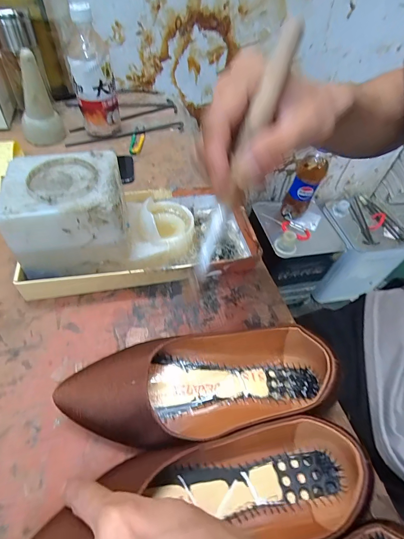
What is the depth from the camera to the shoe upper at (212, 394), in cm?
26.6
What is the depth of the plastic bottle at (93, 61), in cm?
50.7
